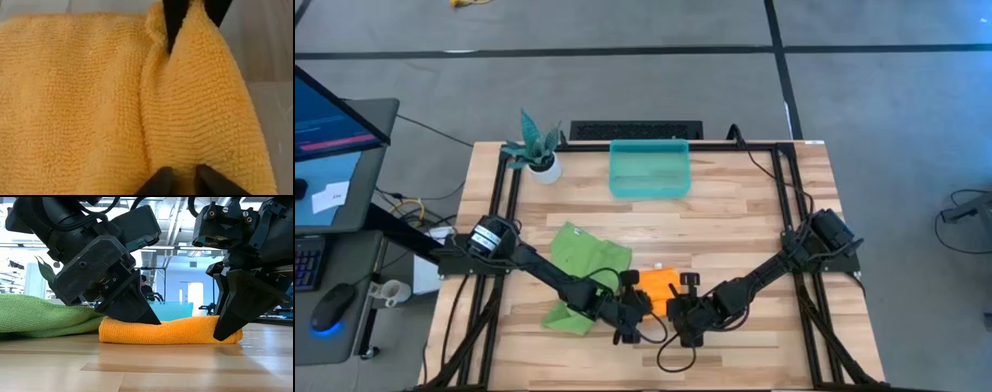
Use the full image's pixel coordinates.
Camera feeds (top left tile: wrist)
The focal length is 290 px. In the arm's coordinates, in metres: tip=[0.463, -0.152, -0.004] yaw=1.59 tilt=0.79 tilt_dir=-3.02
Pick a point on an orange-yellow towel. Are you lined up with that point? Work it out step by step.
Orange-yellow towel: pixel (64, 118)
Where the gripper would land if lowered straight down: (182, 179)
Gap right in the image ≈ -0.047 m
Gap up in the image ≈ 0.025 m
Image right, in the arm's axes = (cos(yaw), sin(yaw)) = (cos(1.59), sin(1.59)) = (-0.019, 1.000)
Image up, in the arm's axes = (-sin(yaw), cos(yaw)) = (-1.000, -0.019)
Move = gap right * image right + gap up * image up = -0.047 * (-0.019, 1.000) + 0.025 * (-1.000, -0.019) = (-0.024, -0.047) m
New position = tip + move = (0.463, -0.152) + (-0.024, -0.047) = (0.439, -0.199) m
Distance to move = sqrt((-0.024)^2 + (-0.047)^2) = 0.053 m
Lined up (within 0.02 m)? 0.053 >= 0.02, so no
